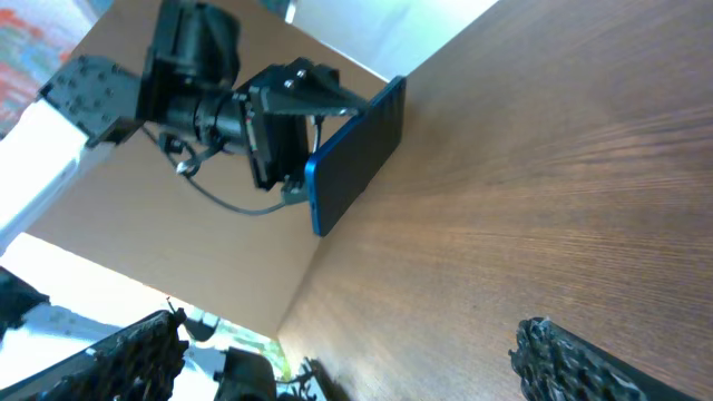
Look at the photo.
Along the camera's viewing axis, the point at (537, 254) is 305 mm out.
The camera sees the point at (252, 373) at a depth of 399 mm.
From the viewpoint of this photo, the point at (27, 23) is 1905 mm away.
In this image, the depth of the point at (451, 218) is roughly 454 mm.
The distance separating the point at (537, 254) and the point at (26, 173) is roughly 446 mm.
Looking through the camera, the point at (45, 22) is about 1919 mm away.
Relative to the camera, the point at (26, 173) sits at a depth of 312 mm.
Looking through the camera, the point at (367, 207) is about 774 mm away.
